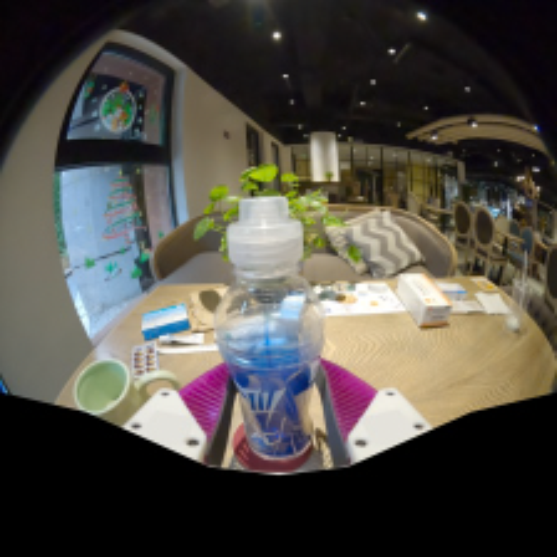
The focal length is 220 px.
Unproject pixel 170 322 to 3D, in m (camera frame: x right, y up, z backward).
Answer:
(-0.217, -0.089, -0.387)

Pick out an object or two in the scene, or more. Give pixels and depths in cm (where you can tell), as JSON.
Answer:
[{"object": "green cup", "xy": [100, 386]}, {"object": "small box", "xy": [423, 299], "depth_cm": 36.0}, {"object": "leafy plant", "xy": [259, 175], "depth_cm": 37.5}, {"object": "water bottle", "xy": [269, 336]}]

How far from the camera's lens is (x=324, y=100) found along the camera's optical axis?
10.490 ft

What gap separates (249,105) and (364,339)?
392.9 centimetres

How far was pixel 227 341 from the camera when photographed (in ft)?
0.316

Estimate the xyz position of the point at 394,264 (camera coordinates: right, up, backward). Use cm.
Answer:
(64.6, 7.1, -110.9)

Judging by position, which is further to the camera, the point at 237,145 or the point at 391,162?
the point at 391,162

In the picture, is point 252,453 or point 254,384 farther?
point 252,453

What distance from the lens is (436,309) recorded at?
33.9cm

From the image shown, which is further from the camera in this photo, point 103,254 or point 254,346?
point 103,254

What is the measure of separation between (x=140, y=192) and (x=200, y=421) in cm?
159.7

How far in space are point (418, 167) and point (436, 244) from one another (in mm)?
5656

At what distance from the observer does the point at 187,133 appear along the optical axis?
4.806 ft

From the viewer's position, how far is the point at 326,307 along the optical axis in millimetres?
464

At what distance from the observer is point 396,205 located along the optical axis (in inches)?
203.70

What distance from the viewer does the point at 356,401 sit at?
0.089m

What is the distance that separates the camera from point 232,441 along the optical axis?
19.2 cm

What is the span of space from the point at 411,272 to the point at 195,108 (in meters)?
2.265
